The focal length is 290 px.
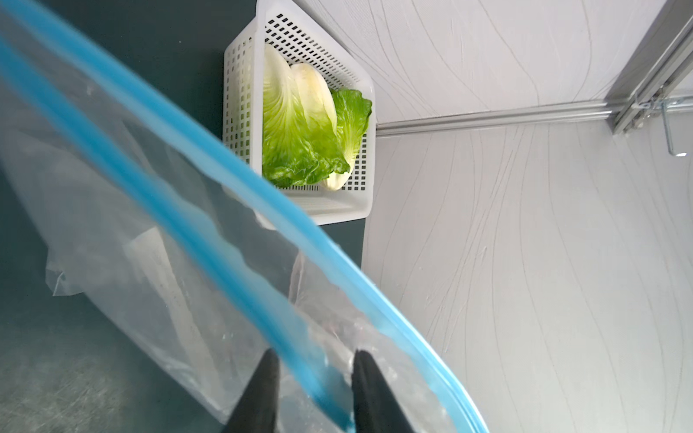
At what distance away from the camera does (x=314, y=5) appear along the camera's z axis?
49.2 cm

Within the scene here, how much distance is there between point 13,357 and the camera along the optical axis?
0.21m

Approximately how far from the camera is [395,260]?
87.8cm

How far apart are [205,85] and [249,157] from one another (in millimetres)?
133

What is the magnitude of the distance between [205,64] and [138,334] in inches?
12.24

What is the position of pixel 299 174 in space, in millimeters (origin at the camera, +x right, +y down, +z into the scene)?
(-68, -56, 403)

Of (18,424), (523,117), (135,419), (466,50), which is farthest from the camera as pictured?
(523,117)

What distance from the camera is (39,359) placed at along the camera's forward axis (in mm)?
229

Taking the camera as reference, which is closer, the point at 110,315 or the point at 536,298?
the point at 110,315

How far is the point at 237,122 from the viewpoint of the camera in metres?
0.34

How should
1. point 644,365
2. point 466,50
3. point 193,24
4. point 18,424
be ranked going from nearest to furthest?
1. point 18,424
2. point 193,24
3. point 466,50
4. point 644,365

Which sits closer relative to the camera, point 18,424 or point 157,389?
point 18,424

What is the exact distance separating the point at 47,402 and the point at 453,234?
81.0cm

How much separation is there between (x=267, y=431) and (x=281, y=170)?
0.33 m

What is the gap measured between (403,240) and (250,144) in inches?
25.42

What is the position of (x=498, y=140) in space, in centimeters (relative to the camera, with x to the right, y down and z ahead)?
(40.0, -19.3, 81.5)

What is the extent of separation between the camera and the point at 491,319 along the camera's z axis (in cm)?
76.1

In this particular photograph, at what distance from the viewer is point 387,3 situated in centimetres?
48.5

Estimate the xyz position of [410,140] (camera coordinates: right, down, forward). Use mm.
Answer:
(193, -224, 916)

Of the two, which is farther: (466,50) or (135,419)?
(466,50)

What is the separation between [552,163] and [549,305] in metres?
0.31

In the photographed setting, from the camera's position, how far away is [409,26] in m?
0.53

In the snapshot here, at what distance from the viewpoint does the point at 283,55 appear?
437 millimetres
